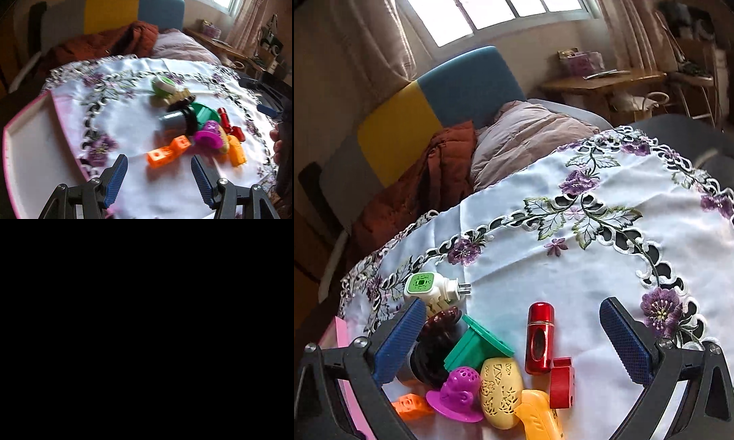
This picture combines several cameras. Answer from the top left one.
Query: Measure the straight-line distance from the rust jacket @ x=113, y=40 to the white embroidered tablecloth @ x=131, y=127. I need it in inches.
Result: 21.7 inches
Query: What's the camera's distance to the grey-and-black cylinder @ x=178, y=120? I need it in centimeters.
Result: 20.6 centimeters
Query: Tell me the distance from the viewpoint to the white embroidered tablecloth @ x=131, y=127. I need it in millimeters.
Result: 229 millimeters
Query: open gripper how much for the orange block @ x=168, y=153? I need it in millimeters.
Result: 28 millimeters
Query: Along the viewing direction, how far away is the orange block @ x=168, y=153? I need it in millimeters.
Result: 184 millimeters
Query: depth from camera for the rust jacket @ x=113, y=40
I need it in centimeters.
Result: 51.0 centimeters
